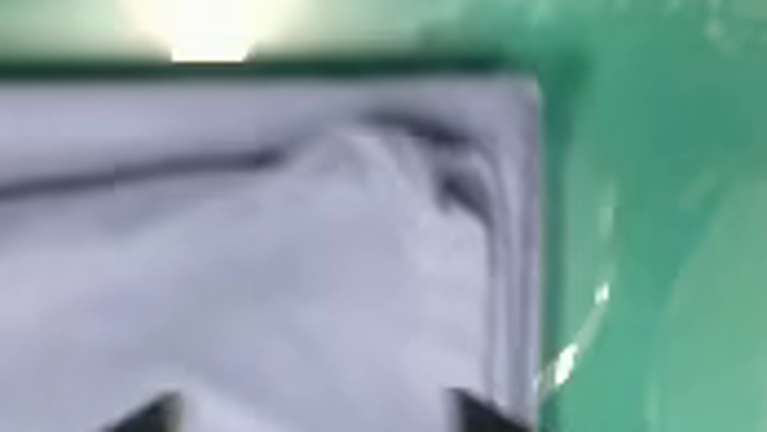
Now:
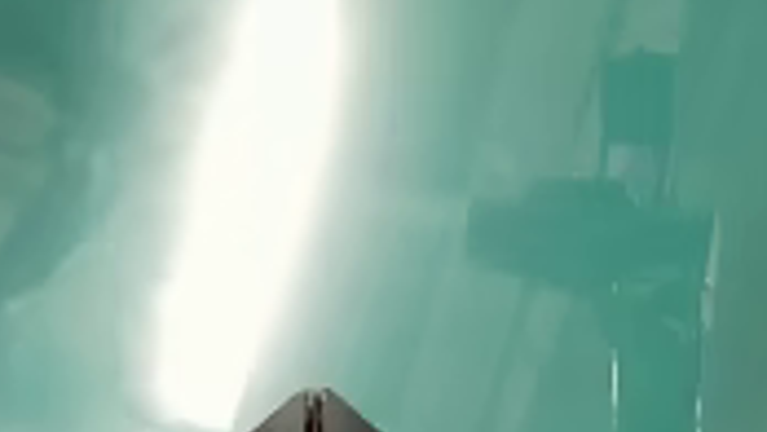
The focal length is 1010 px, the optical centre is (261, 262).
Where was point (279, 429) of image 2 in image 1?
on the gripper
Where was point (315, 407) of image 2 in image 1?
on the gripper
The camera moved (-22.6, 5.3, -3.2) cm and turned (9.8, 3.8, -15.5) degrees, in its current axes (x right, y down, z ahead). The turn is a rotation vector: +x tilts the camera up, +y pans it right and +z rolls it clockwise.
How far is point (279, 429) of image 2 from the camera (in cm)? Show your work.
Match in image 1: it moves with the camera, so can't triangulate
Depth ≈ 14.8 cm
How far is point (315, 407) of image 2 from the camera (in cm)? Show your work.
Match in image 1: it moves with the camera, so can't triangulate
Depth ≈ 15.9 cm
